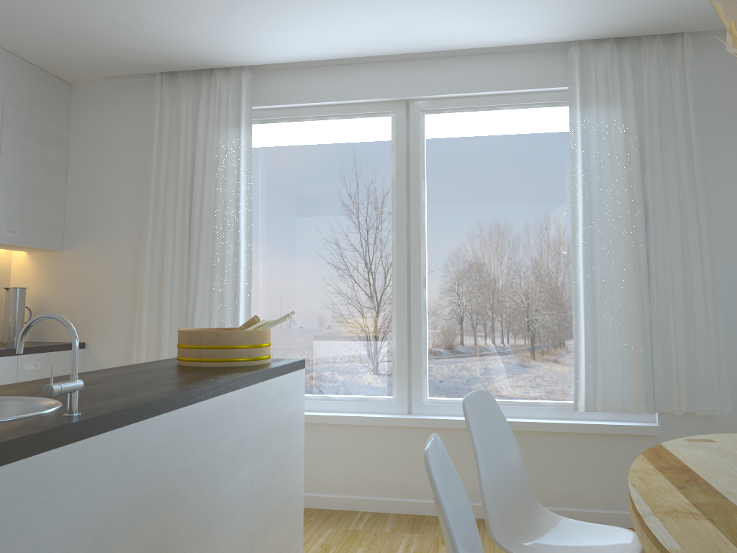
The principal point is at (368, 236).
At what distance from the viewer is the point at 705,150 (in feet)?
11.7

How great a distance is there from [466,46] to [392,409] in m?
2.19

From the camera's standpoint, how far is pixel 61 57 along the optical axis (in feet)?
12.8

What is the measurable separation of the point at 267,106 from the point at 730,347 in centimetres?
304

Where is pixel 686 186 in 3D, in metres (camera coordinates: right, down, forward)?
(1.75, -0.27, 3.50)

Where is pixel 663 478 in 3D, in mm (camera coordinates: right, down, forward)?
(780, 640, 1685)

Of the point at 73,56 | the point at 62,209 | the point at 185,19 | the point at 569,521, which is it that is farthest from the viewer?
the point at 62,209

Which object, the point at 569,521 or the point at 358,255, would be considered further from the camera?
the point at 358,255

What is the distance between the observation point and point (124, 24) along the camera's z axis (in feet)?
11.4

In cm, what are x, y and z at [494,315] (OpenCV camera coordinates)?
(75, 47, 377)

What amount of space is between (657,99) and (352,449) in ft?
8.72

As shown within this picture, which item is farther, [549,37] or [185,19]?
[549,37]

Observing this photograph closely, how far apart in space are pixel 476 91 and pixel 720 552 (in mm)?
3043

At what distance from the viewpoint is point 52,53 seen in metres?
3.85

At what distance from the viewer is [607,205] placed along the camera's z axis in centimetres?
354

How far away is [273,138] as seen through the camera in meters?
4.16

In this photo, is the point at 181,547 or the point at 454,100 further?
the point at 454,100

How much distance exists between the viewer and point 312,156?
13.4ft

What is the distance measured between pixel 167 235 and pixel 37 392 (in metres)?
2.41

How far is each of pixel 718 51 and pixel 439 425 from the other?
265 centimetres

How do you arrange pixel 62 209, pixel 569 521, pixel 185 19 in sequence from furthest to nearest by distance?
pixel 62 209
pixel 185 19
pixel 569 521

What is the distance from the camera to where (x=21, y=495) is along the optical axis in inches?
44.1

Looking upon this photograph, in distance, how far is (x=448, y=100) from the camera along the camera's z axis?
3.93 meters
